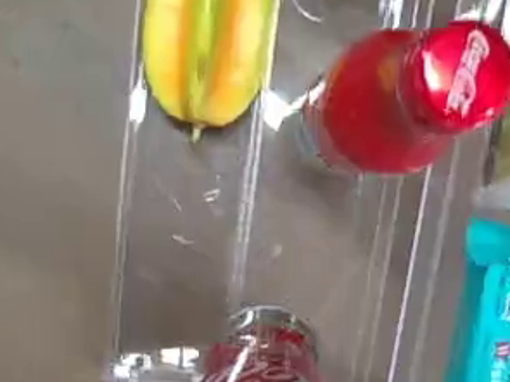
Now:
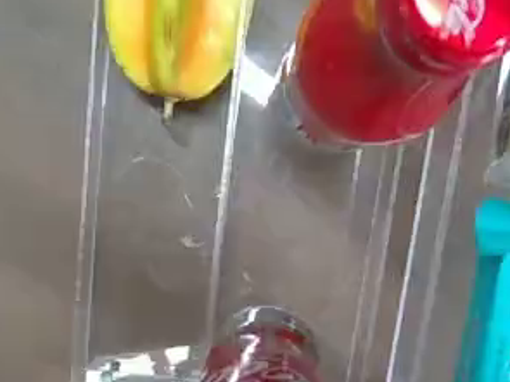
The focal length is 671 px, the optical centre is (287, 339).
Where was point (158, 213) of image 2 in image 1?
[183, 225]
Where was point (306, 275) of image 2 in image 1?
[314, 281]
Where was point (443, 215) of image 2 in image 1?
[436, 228]
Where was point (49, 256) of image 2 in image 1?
[85, 262]
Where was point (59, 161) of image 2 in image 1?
[96, 178]
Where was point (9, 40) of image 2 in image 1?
[54, 71]
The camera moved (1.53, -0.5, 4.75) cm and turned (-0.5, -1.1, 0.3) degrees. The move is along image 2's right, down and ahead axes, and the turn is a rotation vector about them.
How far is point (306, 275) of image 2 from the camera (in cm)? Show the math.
Same point in image 1: (314, 281)
Lens distortion: small
With the camera's turn undone = (314, 281) rotated by (0.5, 1.1, -0.3) degrees = (327, 275)
Disparity in x = 327 - 306 = 21 px
Pixels from centre = 327 - 287 = 40 px
Depth = (focal length × move right - pixels from centre × move ahead) / disparity = (671 × 1.53 - 40 × 4.75) / 21 = (1026.63 - 190) / 21 = 836.63 / 21 = 39.8 cm
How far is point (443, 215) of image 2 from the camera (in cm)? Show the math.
Same point in image 1: (436, 228)
Lens distortion: small
With the camera's turn undone = (436, 228) rotated by (0.5, 1.1, -0.3) degrees = (449, 221)
Disparity in x = 449 - 443 = 6 px, too small to triangulate
Depth ≈ 39.4 cm
